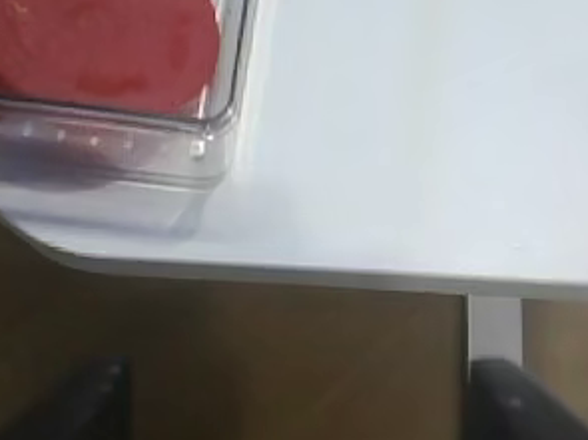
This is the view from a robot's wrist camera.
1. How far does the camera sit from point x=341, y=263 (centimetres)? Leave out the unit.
30.3
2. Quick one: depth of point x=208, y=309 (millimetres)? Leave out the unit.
1191
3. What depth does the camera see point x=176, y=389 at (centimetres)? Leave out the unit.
115.7
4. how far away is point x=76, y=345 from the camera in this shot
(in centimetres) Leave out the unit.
117.1
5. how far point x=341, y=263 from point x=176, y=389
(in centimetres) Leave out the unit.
88.8
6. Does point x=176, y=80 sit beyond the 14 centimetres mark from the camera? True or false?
true
